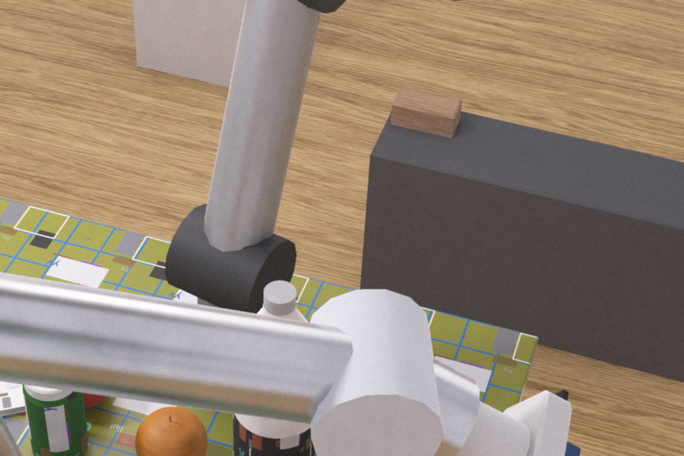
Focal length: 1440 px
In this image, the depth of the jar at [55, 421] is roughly 1.48 m.
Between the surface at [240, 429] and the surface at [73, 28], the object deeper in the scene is the surface at [73, 28].
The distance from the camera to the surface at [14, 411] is 1.59 m.
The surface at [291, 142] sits 1.49 m from the camera.
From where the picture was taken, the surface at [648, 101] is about 3.44 m away.
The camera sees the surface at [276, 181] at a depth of 1.50 m.
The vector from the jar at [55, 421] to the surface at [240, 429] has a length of 0.21 m.
